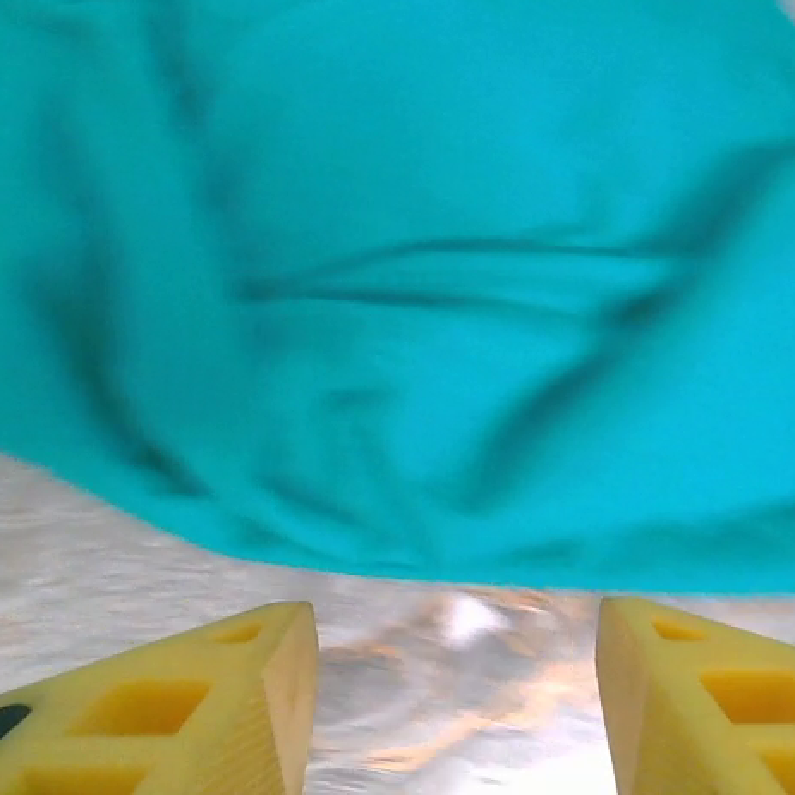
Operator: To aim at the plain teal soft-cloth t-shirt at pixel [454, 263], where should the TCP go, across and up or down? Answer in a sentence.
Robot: Move 0.0 cm to the right and 0.5 cm up to align with the plain teal soft-cloth t-shirt at pixel [454, 263].
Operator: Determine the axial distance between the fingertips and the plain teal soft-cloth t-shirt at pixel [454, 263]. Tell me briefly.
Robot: About 17.3 cm along the axis.
